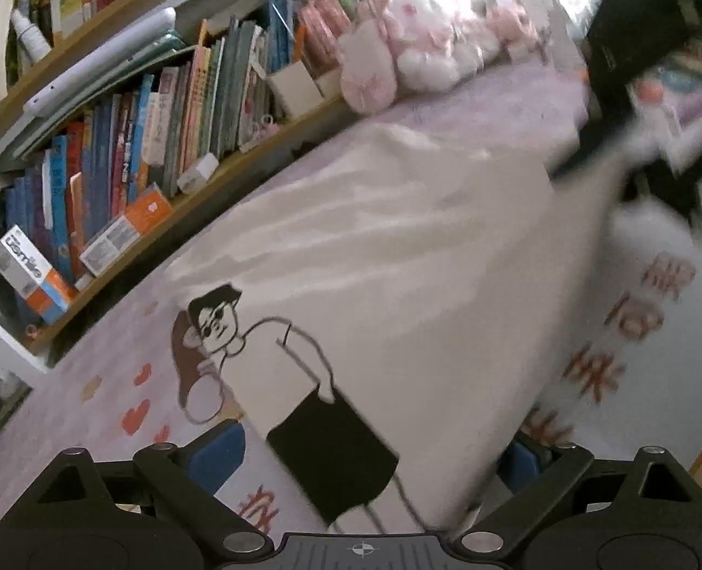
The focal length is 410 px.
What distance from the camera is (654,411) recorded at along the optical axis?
0.12 metres

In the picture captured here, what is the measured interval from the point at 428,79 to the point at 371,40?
0.09m

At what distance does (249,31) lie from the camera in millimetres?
499

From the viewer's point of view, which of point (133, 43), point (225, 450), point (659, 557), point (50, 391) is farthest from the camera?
point (50, 391)

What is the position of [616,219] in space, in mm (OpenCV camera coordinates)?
(153, -42, 200)

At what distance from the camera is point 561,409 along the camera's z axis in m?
0.14

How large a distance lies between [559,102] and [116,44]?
19.23 inches

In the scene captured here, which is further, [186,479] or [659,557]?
[186,479]

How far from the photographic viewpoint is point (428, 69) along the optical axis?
0.44 meters

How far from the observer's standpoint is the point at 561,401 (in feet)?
0.48

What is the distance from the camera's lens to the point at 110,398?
0.32m

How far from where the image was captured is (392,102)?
1.666 ft

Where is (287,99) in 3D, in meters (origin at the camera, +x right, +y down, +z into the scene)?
(-0.088, -0.258, 0.518)

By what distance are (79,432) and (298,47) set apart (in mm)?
528

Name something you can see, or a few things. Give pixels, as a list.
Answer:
- white T-shirt [391, 287]

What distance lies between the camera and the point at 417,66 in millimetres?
442

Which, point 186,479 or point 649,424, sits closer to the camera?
point 186,479

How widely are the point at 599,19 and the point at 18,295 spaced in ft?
2.46
